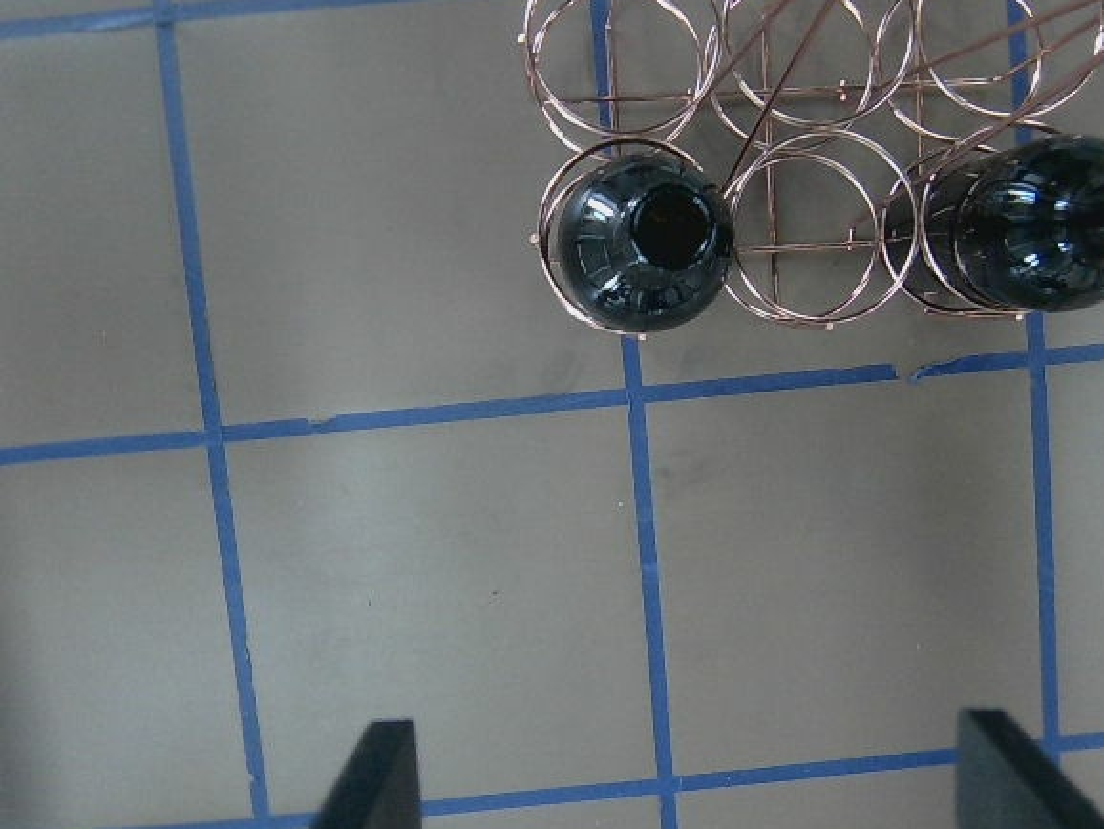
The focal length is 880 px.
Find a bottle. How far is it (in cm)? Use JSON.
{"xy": [646, 230], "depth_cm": 25.7}
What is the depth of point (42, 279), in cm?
49.8
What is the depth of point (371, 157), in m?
0.497
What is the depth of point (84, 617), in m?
0.517
